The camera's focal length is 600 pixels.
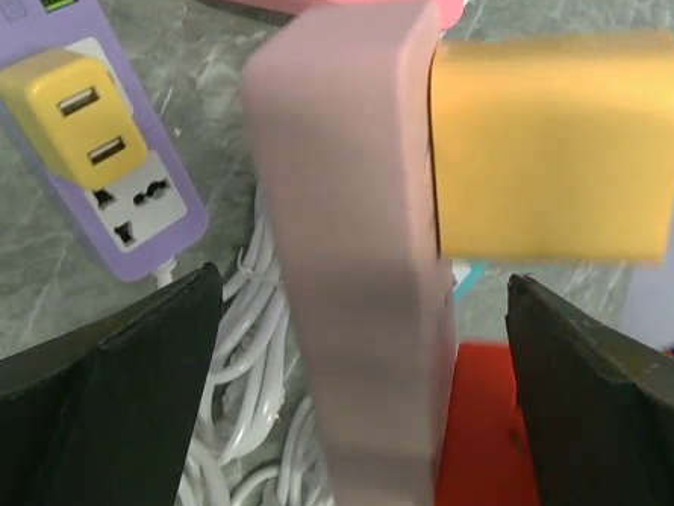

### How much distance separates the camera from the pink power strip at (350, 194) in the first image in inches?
Approx. 3.8 inches

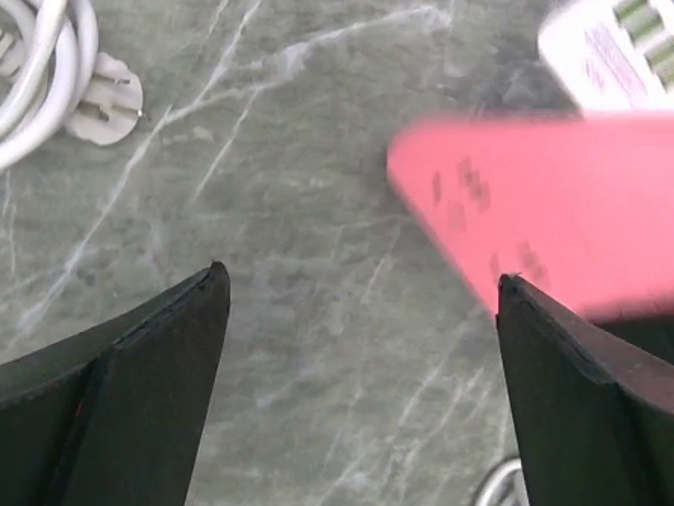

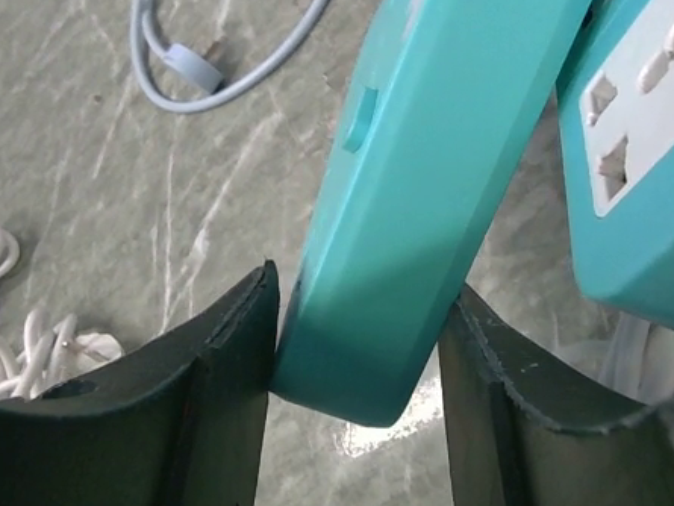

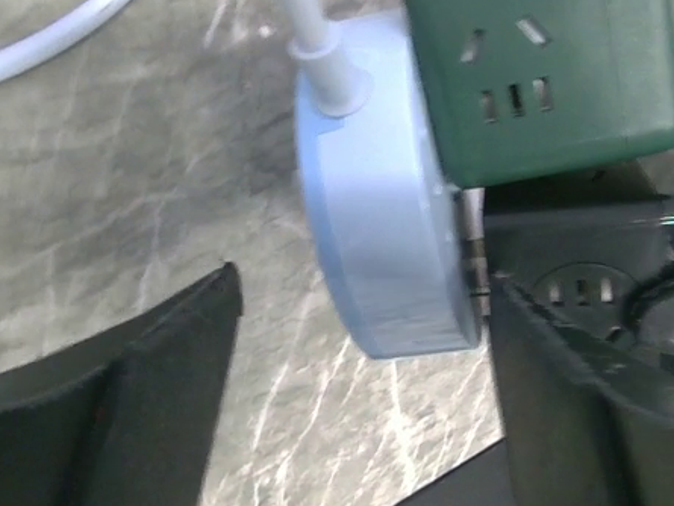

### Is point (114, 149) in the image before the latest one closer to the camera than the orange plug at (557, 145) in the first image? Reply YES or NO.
NO

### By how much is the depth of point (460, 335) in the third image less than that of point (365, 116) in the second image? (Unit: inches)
7.4 inches

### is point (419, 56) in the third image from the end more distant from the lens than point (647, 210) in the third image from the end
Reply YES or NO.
YES

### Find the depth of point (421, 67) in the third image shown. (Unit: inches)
Approx. 4.3 inches

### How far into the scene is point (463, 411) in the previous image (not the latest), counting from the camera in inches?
Approx. 4.3 inches

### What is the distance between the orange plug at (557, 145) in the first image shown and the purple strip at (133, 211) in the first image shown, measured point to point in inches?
Approx. 8.0 inches

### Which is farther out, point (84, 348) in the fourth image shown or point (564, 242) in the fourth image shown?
Point (564, 242) in the fourth image shown

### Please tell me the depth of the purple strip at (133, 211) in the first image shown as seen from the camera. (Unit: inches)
Approx. 10.1 inches

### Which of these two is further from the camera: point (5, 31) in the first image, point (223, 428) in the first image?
Point (223, 428) in the first image

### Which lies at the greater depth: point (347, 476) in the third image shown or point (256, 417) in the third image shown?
Point (347, 476) in the third image shown

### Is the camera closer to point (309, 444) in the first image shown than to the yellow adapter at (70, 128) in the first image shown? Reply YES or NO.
NO

